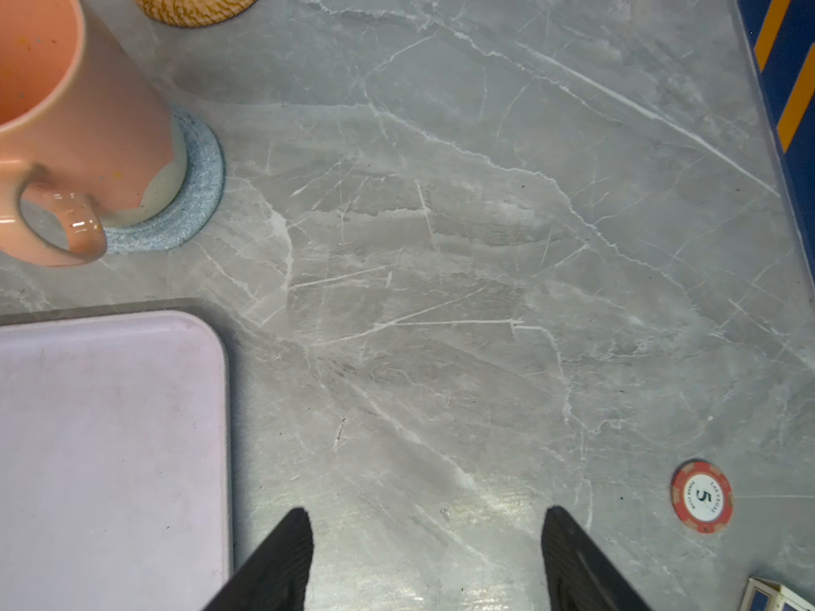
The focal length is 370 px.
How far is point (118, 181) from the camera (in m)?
0.191
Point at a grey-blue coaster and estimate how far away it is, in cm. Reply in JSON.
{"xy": [186, 214], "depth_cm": 23.9}
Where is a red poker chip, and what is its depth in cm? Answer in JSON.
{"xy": [702, 494], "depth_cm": 23.3}
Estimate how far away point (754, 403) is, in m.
0.249
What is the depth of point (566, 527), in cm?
8.2
